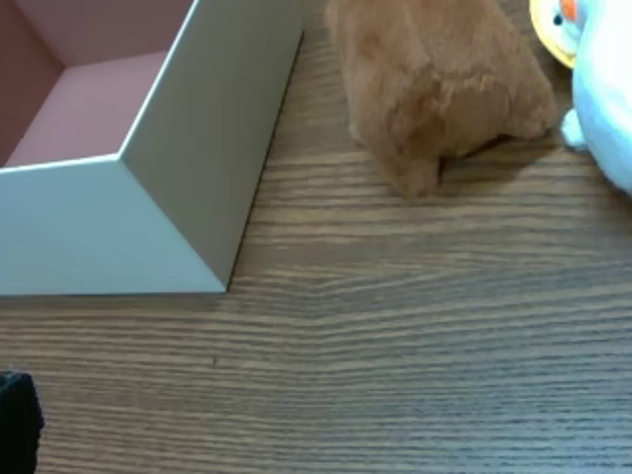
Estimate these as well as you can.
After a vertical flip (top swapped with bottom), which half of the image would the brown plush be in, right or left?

right

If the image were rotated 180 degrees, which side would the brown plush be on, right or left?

left

